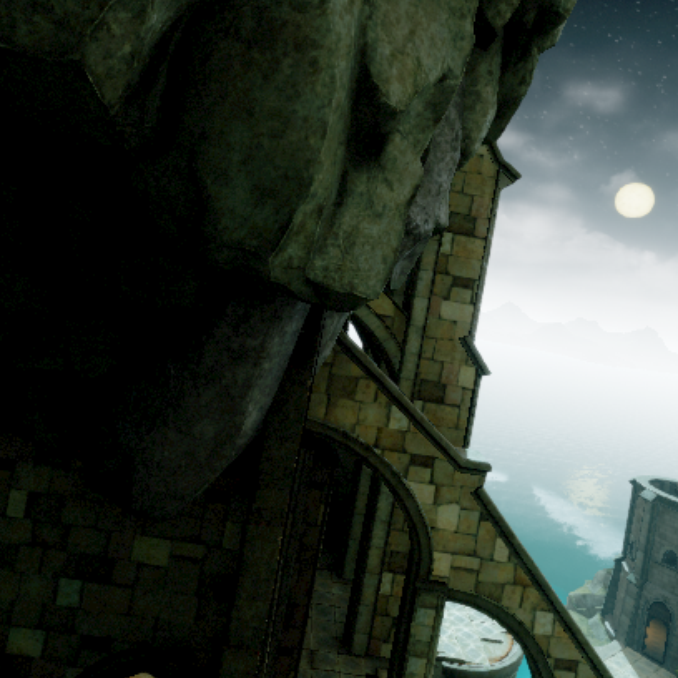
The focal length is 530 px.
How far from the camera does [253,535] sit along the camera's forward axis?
8.52m

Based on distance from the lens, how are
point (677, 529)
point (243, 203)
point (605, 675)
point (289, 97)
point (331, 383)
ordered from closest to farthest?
point (289, 97)
point (243, 203)
point (331, 383)
point (605, 675)
point (677, 529)

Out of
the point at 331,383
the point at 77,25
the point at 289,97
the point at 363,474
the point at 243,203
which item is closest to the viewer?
the point at 77,25

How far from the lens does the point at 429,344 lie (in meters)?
16.8

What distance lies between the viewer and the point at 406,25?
6.30 meters

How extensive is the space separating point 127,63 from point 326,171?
241 centimetres

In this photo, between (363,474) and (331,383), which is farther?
(363,474)

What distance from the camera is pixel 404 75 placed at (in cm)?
635

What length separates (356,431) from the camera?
497 inches

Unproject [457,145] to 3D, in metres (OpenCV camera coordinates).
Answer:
(2.17, -3.54, 9.27)

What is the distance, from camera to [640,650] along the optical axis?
1415 inches

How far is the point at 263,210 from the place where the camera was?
607 centimetres

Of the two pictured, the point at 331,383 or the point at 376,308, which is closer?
the point at 331,383

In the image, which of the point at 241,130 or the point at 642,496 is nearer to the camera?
the point at 241,130

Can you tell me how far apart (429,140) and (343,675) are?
15484mm

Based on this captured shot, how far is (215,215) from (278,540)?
5146 mm

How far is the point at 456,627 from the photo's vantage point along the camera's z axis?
20.2 meters

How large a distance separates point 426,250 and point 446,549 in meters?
8.36

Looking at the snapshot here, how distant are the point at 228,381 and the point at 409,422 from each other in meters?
6.32

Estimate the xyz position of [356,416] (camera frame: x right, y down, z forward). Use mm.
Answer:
(418, 1710, 12572)

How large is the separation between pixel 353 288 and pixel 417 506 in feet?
24.6

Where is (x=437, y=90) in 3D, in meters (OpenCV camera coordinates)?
(1.38, -3.47, 7.01)

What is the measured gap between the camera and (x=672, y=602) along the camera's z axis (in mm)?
34574
